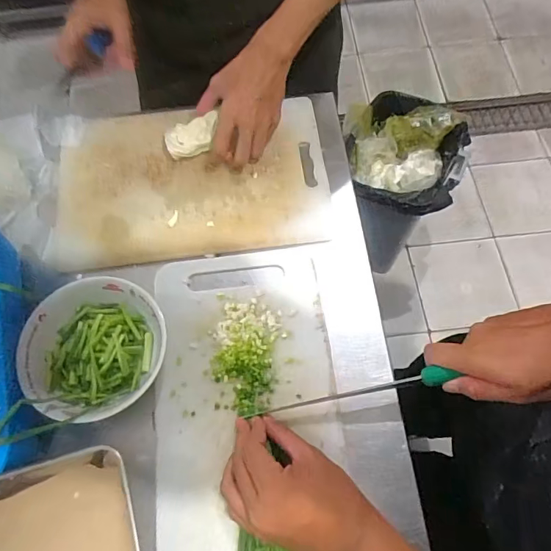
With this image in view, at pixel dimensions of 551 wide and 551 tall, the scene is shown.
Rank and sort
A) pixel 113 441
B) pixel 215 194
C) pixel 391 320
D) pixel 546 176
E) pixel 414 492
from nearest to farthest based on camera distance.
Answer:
pixel 414 492 < pixel 113 441 < pixel 215 194 < pixel 391 320 < pixel 546 176

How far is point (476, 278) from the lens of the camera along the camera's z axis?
4.925 ft

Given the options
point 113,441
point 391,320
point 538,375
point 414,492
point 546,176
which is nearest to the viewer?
point 538,375

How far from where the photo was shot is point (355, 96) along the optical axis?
6.123 ft

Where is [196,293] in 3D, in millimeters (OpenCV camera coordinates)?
(-94, 21, 529)

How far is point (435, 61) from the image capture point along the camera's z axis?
6.038 feet

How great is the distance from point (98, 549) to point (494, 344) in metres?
0.429

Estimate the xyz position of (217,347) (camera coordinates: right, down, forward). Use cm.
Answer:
(-6.6, 8.1, 50.0)

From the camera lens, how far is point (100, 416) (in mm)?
432

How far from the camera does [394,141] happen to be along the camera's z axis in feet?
3.925

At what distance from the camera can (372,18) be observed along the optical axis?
180.3cm

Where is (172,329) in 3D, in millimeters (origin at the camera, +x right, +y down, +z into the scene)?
(-117, 61, 503)

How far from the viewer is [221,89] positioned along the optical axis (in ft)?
1.770

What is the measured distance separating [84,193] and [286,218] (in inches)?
10.45

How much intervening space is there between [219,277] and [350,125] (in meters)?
0.849

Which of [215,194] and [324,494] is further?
[215,194]

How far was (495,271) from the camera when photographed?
4.962 ft

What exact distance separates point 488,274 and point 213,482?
132.7 cm

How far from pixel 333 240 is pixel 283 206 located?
78 mm

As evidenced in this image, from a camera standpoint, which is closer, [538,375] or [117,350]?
[538,375]

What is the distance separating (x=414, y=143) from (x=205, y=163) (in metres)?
0.804

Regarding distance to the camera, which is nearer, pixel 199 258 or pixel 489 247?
pixel 199 258

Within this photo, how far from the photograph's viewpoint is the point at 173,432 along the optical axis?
46.9cm
